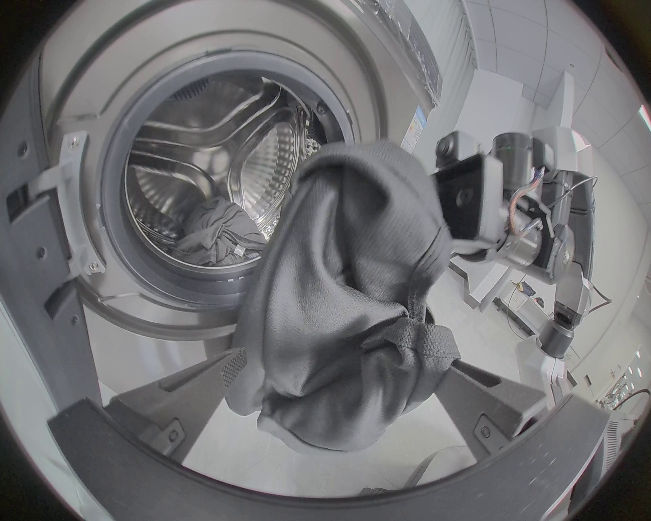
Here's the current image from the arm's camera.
[request] farther from camera: the spot at column 212, row 196 or the spot at column 216, row 152?
[reply] spot at column 212, row 196
[request] Report the depth value at the spot at column 178, row 218. Answer in centimetres.
[reply] 35
[request] Length of the straight line joining the spot at column 216, row 152 and the spot at column 414, row 108? Answer in centimetres.
[reply] 42
[request] Which object lies further away from the lens, the spot at column 281, row 130 or the spot at column 193, row 162?
[reply] spot at column 281, row 130
